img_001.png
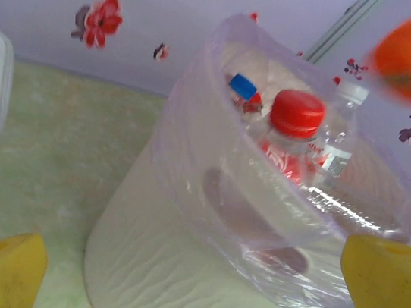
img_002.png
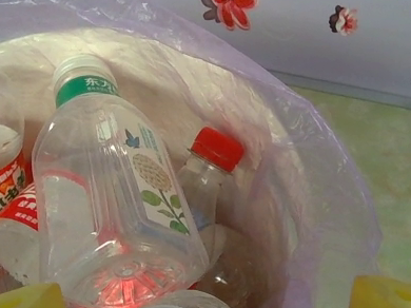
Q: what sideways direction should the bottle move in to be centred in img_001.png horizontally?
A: left
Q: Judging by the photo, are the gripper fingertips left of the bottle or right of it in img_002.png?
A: right
